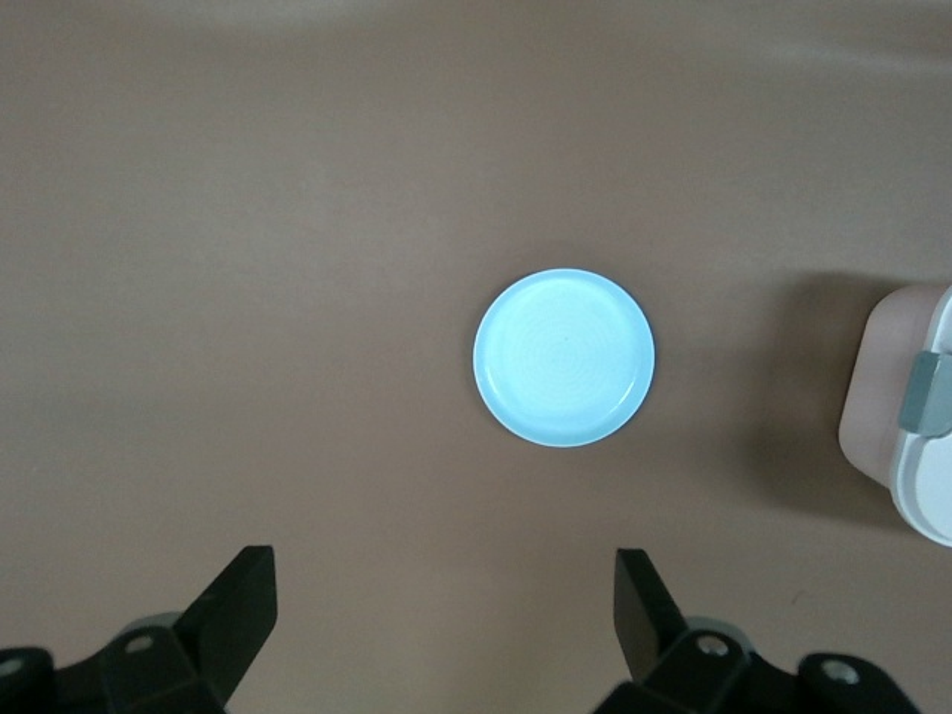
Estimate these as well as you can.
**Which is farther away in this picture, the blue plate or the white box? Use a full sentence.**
Checking the blue plate against the white box, the farther from the camera turns out to be the blue plate.

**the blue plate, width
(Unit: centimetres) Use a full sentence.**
From the image, the width of the blue plate is estimated at 18.9 cm.

